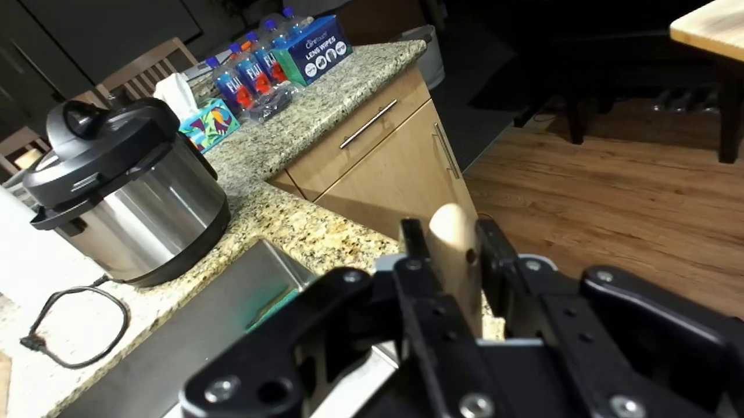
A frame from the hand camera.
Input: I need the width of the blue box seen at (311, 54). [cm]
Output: 11.6 cm
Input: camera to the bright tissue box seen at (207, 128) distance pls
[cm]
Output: 113.9 cm
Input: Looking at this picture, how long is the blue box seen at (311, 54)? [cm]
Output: 19.9 cm
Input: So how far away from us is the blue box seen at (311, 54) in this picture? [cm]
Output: 117.6 cm
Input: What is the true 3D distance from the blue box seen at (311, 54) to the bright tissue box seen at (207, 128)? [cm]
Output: 34.6 cm
